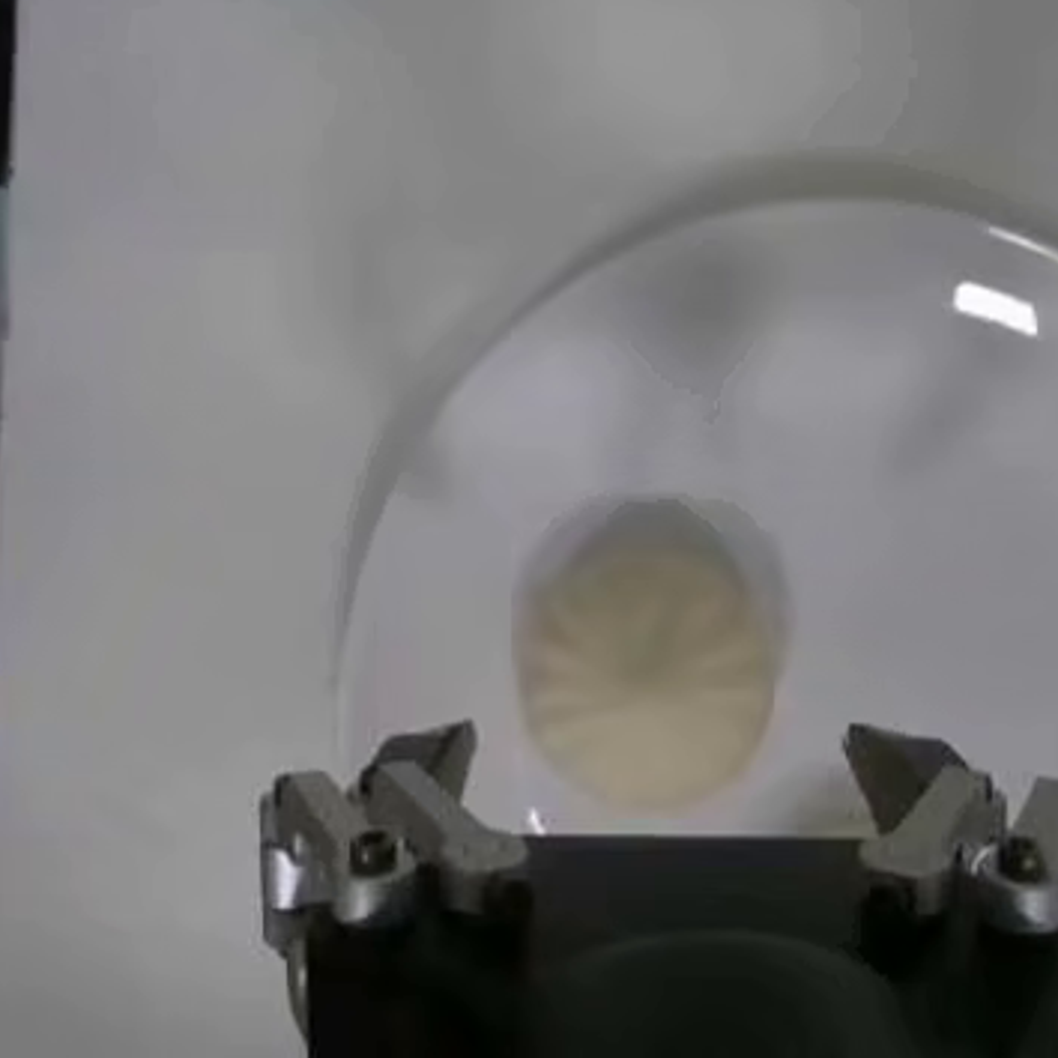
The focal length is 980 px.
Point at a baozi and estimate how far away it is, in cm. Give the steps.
Position in the image: (653, 638)
Edge pixels: (565, 551), (730, 779)
Size in the image = sqrt((730 - 565)**2 + (779 - 551)**2) = 281 px
True size ~ 9.3 cm
Depth = focal length * true size / size in the image = 980 * 9.3 / 281 = 32.4 cm
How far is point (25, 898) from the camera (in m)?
0.32
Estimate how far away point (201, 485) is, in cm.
31.8
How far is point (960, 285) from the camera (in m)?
0.30
